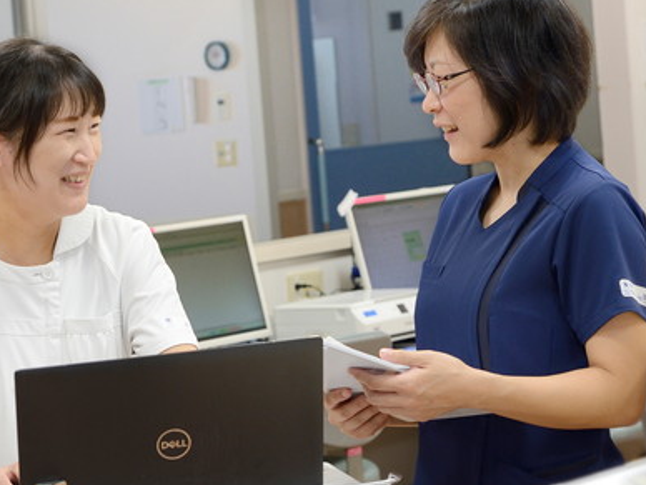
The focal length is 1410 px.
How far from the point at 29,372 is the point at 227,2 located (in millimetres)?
5116

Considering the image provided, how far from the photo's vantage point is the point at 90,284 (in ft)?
6.76

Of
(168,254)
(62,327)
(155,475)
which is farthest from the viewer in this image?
(168,254)

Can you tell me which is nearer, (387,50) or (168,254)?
(168,254)

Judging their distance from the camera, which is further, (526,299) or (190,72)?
(190,72)

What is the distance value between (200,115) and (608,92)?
183cm

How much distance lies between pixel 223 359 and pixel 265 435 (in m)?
0.11

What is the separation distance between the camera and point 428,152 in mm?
7092

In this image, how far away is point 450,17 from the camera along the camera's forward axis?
1.85m

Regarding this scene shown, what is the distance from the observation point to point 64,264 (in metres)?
2.05

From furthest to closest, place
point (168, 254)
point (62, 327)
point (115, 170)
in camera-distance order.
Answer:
point (115, 170), point (168, 254), point (62, 327)

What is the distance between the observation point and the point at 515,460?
1.84 m

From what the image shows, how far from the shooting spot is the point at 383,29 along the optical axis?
695 centimetres

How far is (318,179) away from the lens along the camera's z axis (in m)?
6.77

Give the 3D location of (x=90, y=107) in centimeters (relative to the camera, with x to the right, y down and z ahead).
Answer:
(-34, -19, 202)

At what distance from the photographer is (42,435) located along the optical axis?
5.14 ft

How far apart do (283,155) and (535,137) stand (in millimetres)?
4853

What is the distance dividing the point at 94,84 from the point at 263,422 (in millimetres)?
650

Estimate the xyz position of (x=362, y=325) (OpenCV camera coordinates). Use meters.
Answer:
(0.12, 0.25, 4.21)

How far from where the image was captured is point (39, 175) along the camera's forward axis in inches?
77.9

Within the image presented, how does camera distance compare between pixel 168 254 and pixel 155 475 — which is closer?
pixel 155 475

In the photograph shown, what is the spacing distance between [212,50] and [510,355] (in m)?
4.84

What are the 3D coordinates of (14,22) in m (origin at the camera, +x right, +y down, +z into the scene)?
(-1.30, -0.93, 5.90)
